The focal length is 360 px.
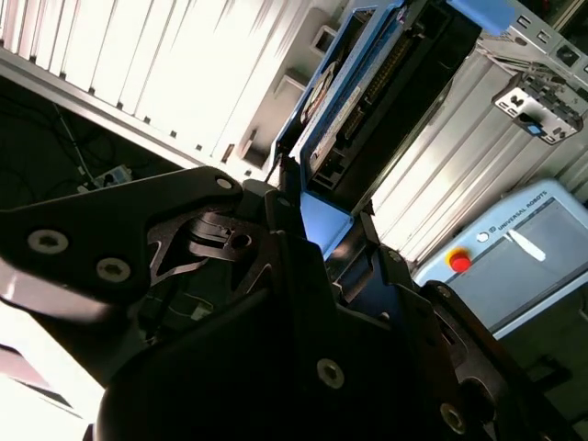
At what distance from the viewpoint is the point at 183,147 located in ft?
1.724

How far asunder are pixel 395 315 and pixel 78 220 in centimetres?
7.9

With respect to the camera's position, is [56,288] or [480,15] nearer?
[56,288]

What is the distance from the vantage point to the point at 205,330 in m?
0.070

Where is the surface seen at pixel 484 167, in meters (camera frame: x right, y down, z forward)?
(0.282, -0.075, 0.530)

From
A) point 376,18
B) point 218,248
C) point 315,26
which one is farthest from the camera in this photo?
point 315,26

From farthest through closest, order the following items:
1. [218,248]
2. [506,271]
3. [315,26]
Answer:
[506,271]
[315,26]
[218,248]

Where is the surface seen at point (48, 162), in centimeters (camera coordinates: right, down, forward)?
(-95.5, -22.1, 140.6)

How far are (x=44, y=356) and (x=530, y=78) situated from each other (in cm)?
43.2

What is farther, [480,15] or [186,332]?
[480,15]

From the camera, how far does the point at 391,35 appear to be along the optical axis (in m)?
0.126

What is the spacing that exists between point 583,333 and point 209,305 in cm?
187.7

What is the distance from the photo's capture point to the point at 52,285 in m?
0.061

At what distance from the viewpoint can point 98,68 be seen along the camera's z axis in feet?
1.555

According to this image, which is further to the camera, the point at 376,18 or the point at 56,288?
the point at 376,18

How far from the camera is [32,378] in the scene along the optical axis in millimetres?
74

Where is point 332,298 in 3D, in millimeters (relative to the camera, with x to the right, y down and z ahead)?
(9, 19, 85)

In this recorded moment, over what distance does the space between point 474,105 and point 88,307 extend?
1.759 ft

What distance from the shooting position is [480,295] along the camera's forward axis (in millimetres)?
605

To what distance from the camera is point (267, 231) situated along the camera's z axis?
0.105 meters

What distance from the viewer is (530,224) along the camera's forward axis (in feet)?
1.761

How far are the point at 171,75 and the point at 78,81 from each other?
12.7 centimetres

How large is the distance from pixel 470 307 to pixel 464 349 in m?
0.582
